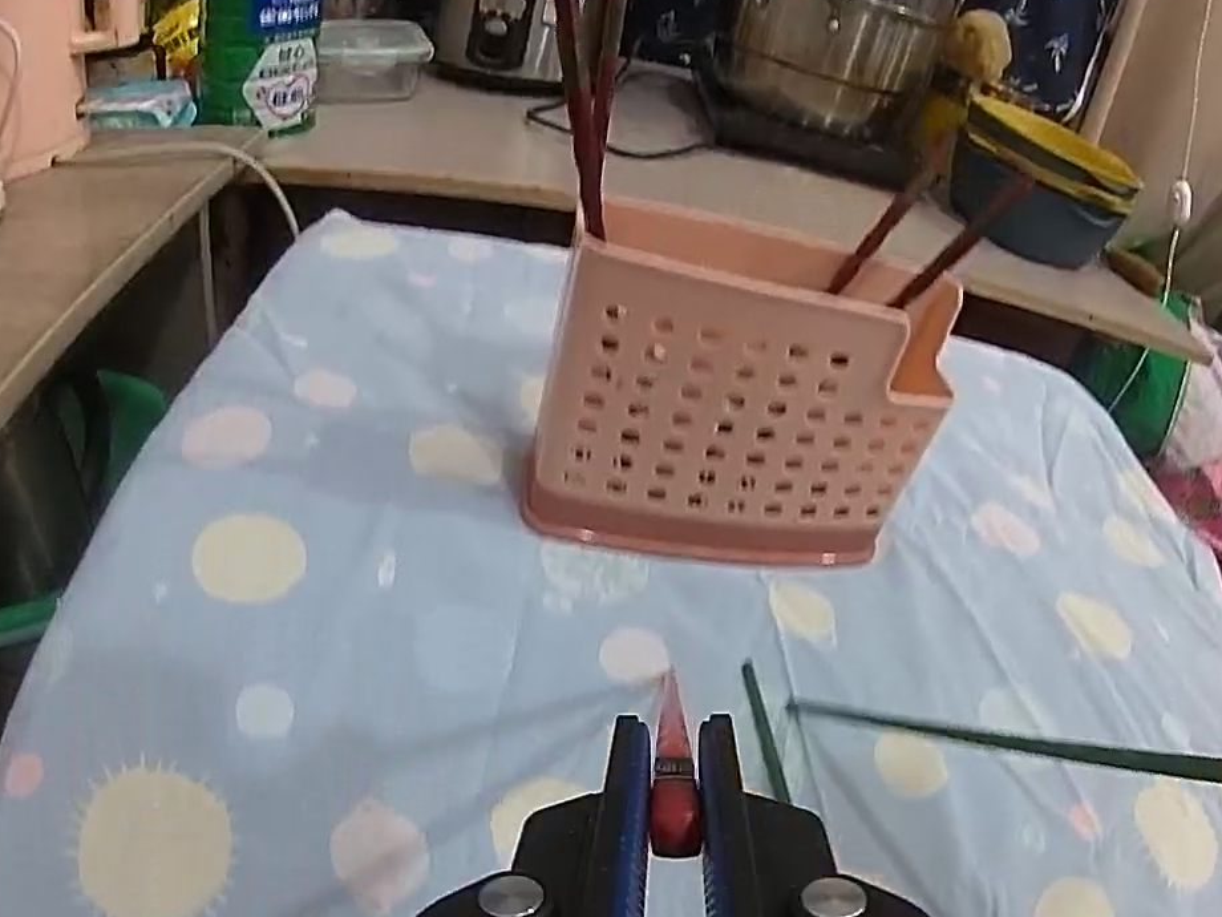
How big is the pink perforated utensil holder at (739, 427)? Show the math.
Actual span ~ 15.8 cm
Edge pixels: (708, 560), (784, 234)
Span in the image = sqrt((784 - 708)**2 + (560 - 234)**2) = 335 px
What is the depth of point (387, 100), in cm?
77.6
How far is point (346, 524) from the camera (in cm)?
35.0
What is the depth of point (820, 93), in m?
0.819
